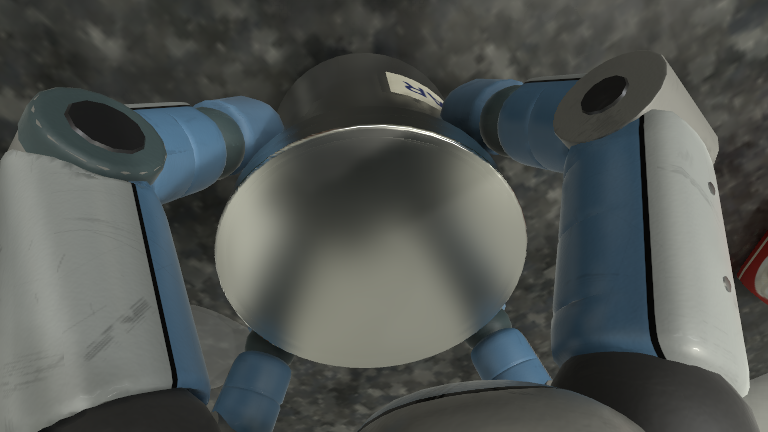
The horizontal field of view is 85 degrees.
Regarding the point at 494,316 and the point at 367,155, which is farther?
the point at 494,316

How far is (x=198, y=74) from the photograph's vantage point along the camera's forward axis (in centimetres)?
20.5

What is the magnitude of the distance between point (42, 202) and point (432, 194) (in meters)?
0.082

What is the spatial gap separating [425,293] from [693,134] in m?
0.085

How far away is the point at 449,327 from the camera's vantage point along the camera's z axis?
143mm

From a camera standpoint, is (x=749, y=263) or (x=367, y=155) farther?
(x=749, y=263)

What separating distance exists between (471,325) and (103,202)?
115 mm

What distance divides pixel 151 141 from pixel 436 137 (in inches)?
2.45

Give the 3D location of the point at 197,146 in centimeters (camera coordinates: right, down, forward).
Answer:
(-4.1, -1.5, 9.2)

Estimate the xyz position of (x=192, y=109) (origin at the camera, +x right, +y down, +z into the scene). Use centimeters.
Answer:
(-4.5, -2.5, 9.9)

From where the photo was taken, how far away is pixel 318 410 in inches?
14.25

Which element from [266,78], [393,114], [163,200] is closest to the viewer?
[163,200]

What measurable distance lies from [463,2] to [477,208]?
12.6cm

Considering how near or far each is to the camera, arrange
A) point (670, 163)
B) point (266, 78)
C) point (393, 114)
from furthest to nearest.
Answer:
1. point (266, 78)
2. point (393, 114)
3. point (670, 163)

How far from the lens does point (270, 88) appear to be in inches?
8.31

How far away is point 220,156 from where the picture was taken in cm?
10.0

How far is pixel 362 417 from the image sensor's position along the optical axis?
372 millimetres

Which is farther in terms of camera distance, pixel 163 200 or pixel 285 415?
pixel 285 415

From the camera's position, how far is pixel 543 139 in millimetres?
90

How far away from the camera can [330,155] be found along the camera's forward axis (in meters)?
0.105

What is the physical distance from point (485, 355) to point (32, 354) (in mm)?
128

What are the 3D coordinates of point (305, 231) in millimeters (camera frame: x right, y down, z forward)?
(-22, 4, 117)

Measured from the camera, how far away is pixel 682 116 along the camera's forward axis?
71mm
